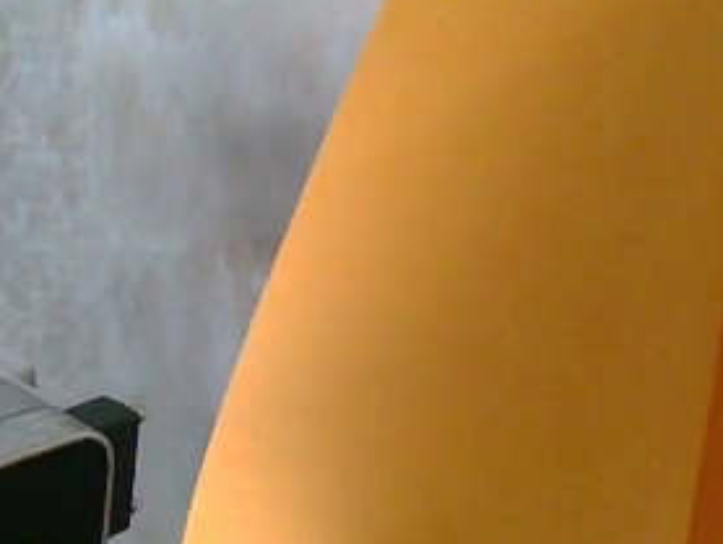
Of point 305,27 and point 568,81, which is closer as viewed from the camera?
point 568,81

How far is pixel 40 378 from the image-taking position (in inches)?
17.15

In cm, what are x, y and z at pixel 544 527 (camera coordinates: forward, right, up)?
(9.0, 1.6, -2.3)

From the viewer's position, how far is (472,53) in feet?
0.279

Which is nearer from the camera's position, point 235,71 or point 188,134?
point 235,71

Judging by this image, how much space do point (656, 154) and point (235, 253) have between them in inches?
6.61

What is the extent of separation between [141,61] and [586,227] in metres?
0.232

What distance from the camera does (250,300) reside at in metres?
0.234

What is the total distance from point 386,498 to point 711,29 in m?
0.049

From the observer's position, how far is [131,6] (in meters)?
0.302

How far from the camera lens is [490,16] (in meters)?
0.084

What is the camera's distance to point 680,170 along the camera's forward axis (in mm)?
80

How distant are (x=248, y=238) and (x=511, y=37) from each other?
0.507 feet

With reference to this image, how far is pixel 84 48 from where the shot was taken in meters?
0.349

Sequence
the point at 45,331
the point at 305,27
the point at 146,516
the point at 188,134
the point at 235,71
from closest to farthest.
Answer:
the point at 305,27
the point at 235,71
the point at 188,134
the point at 146,516
the point at 45,331

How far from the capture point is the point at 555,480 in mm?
88

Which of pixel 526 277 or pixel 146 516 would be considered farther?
pixel 146 516

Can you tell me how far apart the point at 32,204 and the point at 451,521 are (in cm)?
36.7

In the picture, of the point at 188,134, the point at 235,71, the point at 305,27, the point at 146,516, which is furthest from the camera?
the point at 146,516

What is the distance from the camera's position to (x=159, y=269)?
29.1cm

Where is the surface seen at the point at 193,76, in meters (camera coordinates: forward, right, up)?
(0.260, -0.039, 0.047)

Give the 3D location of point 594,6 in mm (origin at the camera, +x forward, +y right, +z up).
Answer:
(81, 19, 21)
